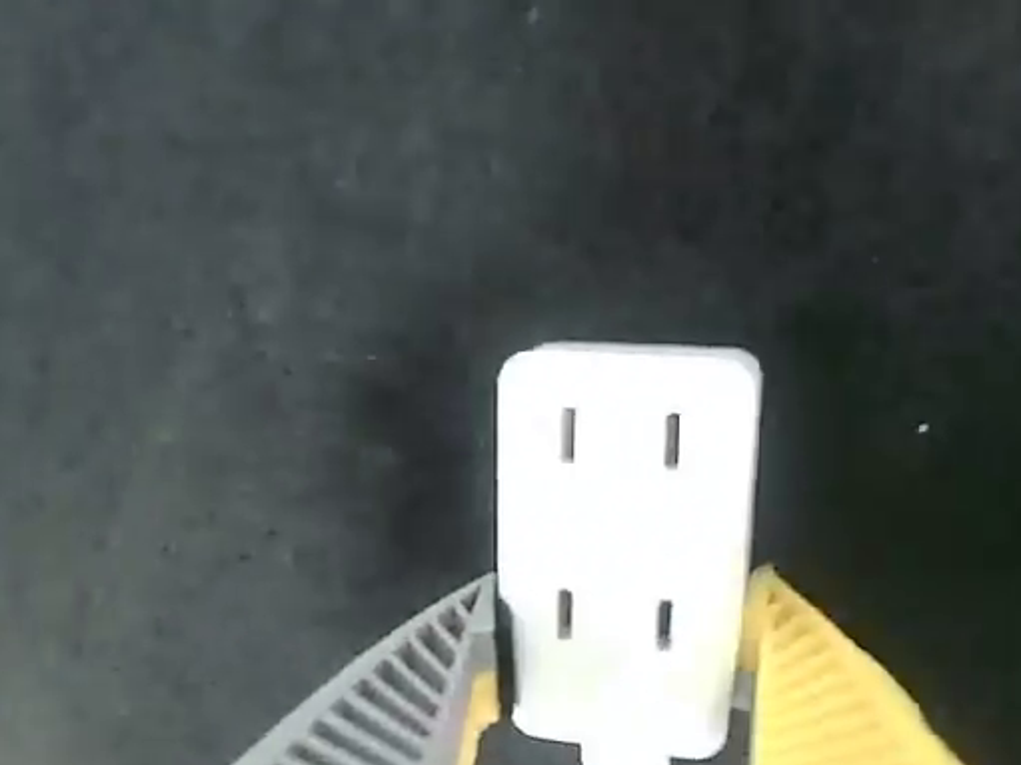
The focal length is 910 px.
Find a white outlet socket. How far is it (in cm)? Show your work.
Pixel: (632, 542)
Edge pixels: (512, 647), (736, 655)
Apparent span = √((736 - 512)² + (655 - 647)²) = 224 px
Real span ≈ 2.7 cm
Distance = focal length · real span / apparent span = 910 · 2.7 / 224 = 11.0 cm
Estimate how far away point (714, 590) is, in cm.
10.6
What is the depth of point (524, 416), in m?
0.11
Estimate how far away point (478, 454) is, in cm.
13.1
